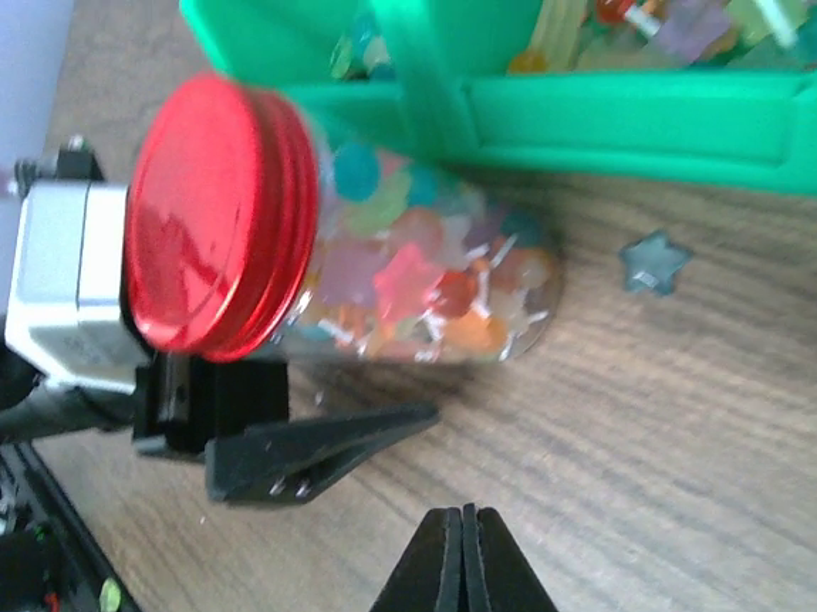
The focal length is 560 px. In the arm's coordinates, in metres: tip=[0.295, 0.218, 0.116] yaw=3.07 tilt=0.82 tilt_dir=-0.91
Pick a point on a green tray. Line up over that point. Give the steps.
Green tray: pixel (782, 131)
Where the gripper would land: (646, 483)
Offset right in the image ~ 0.049 m
Offset up in the image ~ 0.086 m
Image right, in the arm's axes = (cos(yaw), sin(yaw)) = (cos(3.07), sin(3.07)) = (-0.997, 0.072)
Image up, in the arm's axes = (-sin(yaw), cos(yaw)) = (-0.072, -0.997)
Move = offset right * image right + offset up * image up = 0.049 * (-0.997, 0.072) + 0.086 * (-0.072, -0.997) = (-0.055, -0.082) m
Target = tip + move = (0.295, 0.218) + (-0.055, -0.082) = (0.240, 0.136) m
Distance to move = sqrt((-0.055)**2 + (-0.082)**2) = 0.099 m
Lined up to begin with (within 0.02 m)? 0.099 >= 0.02, so no
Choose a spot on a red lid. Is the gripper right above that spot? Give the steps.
Red lid: pixel (222, 212)
Where the gripper would land: (646, 483)
Offset right in the image ~ -0.046 m
Offset up in the image ~ 0.063 m
Image right, in the arm's axes = (cos(yaw), sin(yaw)) = (cos(3.07), sin(3.07)) = (-0.997, 0.072)
Image up, in the arm's axes = (-sin(yaw), cos(yaw)) = (-0.072, -0.997)
Move = offset right * image right + offset up * image up = -0.046 * (-0.997, 0.072) + 0.063 * (-0.072, -0.997) = (0.041, -0.066) m
Target = tip + move = (0.295, 0.218) + (0.041, -0.066) = (0.336, 0.152) m
Distance to move = sqrt(0.041**2 + (-0.066)**2) = 0.078 m
Lined up (within 0.02 m)? 0.078 >= 0.02, so no
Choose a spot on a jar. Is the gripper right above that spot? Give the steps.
Jar: pixel (282, 244)
Where the gripper would land: (646, 483)
Offset right in the image ~ -0.036 m
Offset up in the image ~ 0.057 m
Image right, in the arm's axes = (cos(yaw), sin(yaw)) = (cos(3.07), sin(3.07)) = (-0.997, 0.072)
Image up, in the arm's axes = (-sin(yaw), cos(yaw)) = (-0.072, -0.997)
Move = offset right * image right + offset up * image up = -0.036 * (-0.997, 0.072) + 0.057 * (-0.072, -0.997) = (0.032, -0.059) m
Target = tip + move = (0.295, 0.218) + (0.032, -0.059) = (0.327, 0.159) m
Distance to move = sqrt(0.032**2 + (-0.059)**2) = 0.067 m
Lined up (within 0.02 m)? 0.067 >= 0.02, so no
